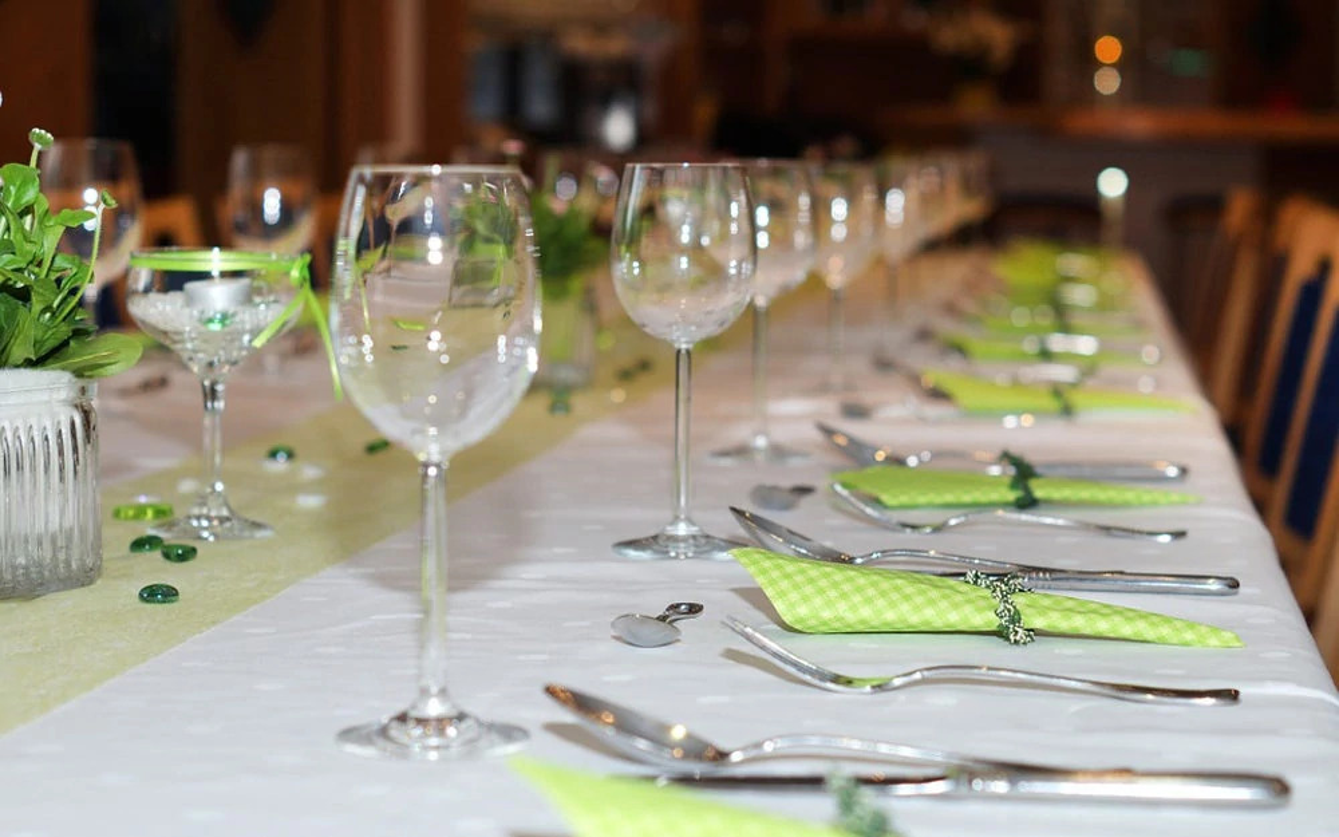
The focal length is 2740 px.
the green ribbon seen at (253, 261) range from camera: 132.0 centimetres
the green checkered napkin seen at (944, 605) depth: 110.9 centimetres
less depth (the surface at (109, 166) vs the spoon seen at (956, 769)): the spoon seen at (956, 769)
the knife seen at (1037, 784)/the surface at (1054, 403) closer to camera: the knife seen at (1037, 784)
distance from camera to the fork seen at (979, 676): 104.1 centimetres
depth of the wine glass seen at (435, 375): 94.4 centimetres
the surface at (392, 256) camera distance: 94.9 centimetres
